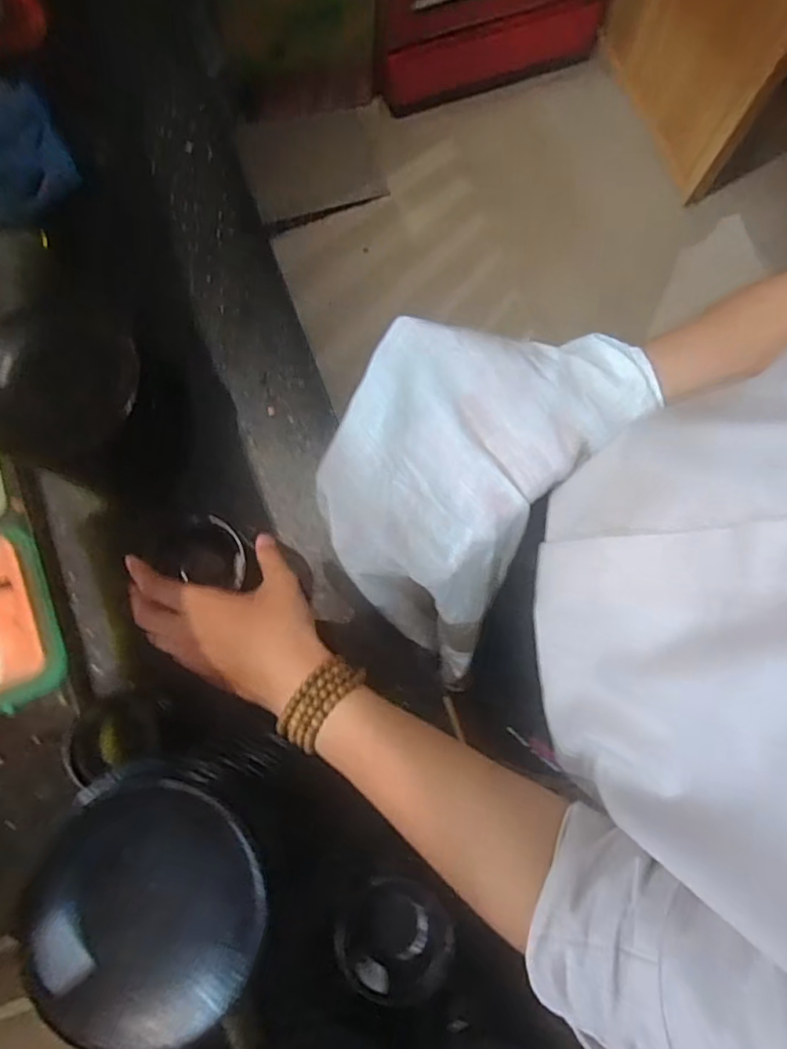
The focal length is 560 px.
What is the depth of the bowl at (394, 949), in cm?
41.9
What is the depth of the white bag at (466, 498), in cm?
40.4
